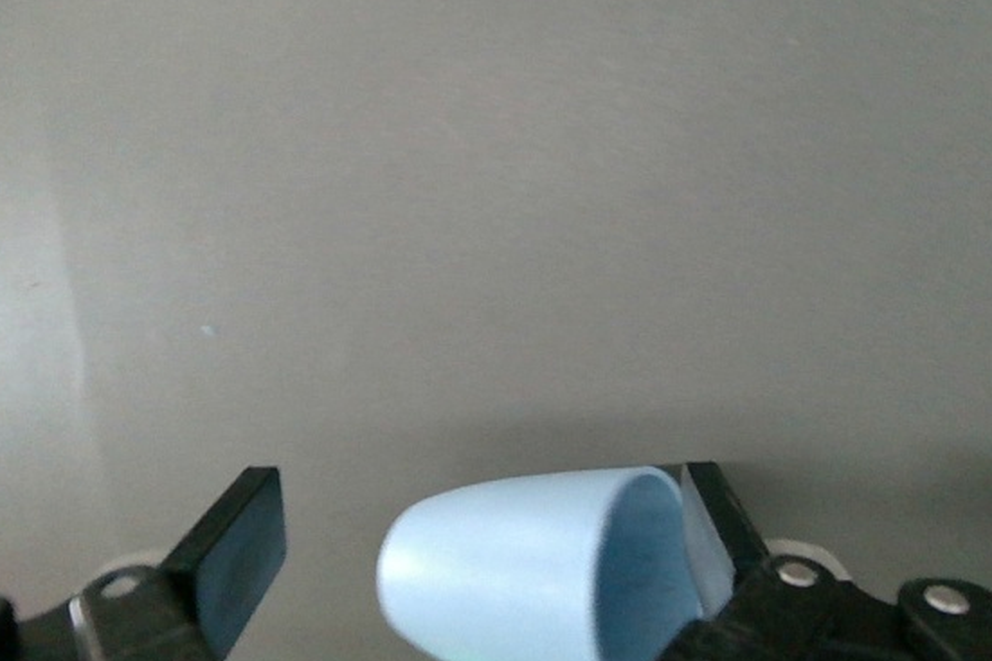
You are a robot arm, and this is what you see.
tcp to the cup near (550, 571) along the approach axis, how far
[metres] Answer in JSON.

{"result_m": 0.048}

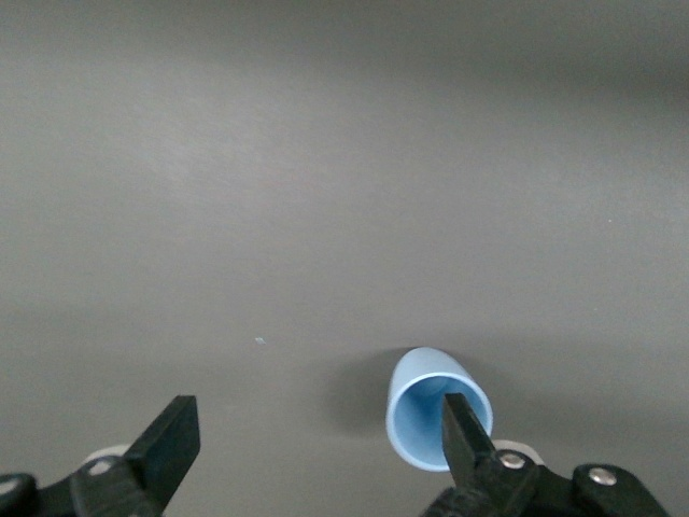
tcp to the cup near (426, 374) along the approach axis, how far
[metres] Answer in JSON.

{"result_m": 0.159}

